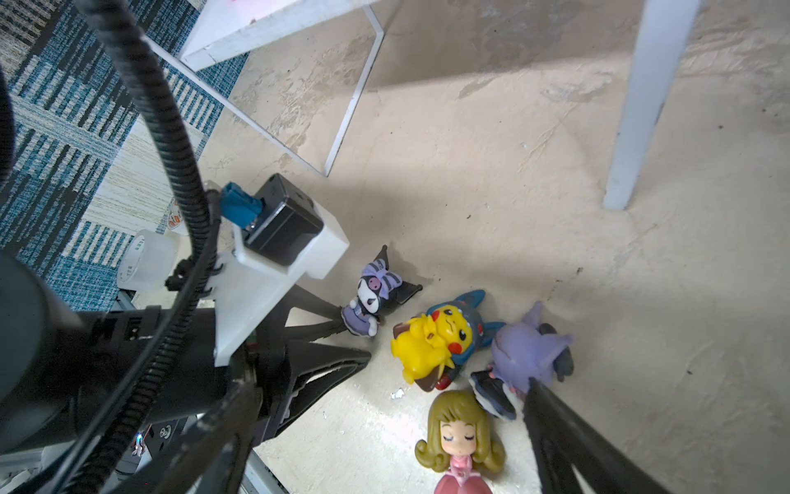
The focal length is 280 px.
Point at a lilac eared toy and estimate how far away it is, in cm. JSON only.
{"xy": [530, 352], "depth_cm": 14.5}
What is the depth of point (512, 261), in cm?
19.9
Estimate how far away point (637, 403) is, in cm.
14.5
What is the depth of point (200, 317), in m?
0.16
